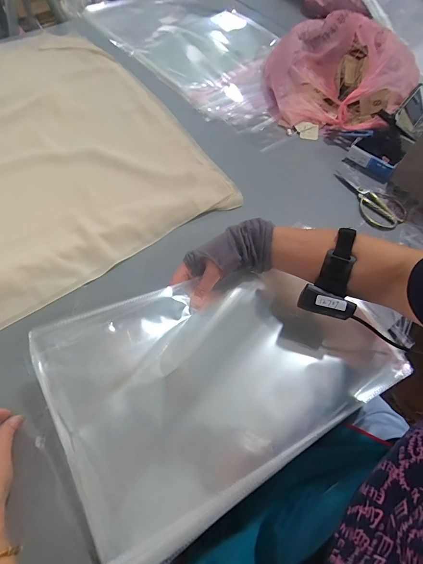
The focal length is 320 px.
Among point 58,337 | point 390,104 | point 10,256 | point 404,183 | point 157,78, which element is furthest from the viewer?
point 157,78

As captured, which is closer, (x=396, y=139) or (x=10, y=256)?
(x=10, y=256)

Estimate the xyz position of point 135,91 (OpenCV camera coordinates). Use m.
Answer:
(-0.177, -0.445, 0.742)

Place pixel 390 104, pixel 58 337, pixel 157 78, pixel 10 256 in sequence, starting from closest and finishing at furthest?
pixel 58 337, pixel 10 256, pixel 390 104, pixel 157 78

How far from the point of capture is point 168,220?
22.26 inches

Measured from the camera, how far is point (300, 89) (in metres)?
0.72

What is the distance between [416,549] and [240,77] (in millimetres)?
902

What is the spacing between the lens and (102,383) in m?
0.39

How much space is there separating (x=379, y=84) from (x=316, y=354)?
0.58m

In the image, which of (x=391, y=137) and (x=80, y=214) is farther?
(x=391, y=137)

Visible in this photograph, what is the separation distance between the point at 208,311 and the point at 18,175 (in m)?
0.46

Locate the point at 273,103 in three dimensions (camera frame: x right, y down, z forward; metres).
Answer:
(0.144, -0.413, 0.731)

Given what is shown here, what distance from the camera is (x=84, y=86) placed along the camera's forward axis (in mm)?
743

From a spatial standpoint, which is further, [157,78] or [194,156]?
[157,78]

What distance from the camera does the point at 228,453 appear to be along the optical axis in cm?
39.7

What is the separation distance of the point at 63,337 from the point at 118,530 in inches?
8.70

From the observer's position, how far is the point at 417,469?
0.27 m

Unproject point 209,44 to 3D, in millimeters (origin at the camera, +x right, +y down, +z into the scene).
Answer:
(-6, -677, 903)

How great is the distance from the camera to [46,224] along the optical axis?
1.772ft

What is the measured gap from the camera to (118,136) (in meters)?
0.67

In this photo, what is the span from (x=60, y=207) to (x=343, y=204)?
53.6cm

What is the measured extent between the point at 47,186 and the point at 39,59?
17.22 inches

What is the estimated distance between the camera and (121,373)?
405mm
